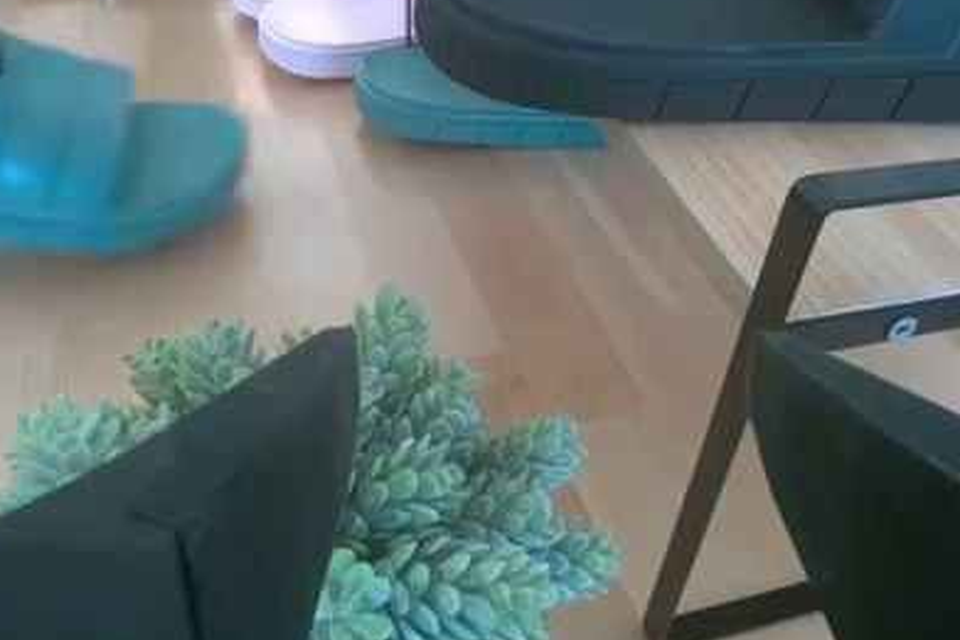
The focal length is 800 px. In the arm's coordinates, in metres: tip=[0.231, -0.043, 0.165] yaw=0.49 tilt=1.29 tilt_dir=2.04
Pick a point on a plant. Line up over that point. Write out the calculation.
Plant: at (459, 557)
Where the gripper would land: (526, 615)
Gap right in the picture ≈ -0.012 m
Gap up in the picture ≈ 0.009 m
Picture right, in the arm's axes = (cos(yaw), sin(yaw)) = (cos(0.49), sin(0.49)) = (0.882, 0.471)
Picture up, in the arm's axes = (-sin(yaw), cos(yaw)) = (-0.471, 0.882)
Move = gap right * picture right + gap up * picture up = -0.012 * (0.882, 0.471) + 0.009 * (-0.471, 0.882) = (-0.015, 0.002) m
Target = tip + move = (0.231, -0.043) + (-0.015, 0.002) = (0.216, -0.041) m
Length of the move = sqrt((-0.015)^2 + 0.002^2) = 0.015 m
Lined up before the move (within 0.02 m)? 0.015 < 0.02, so yes
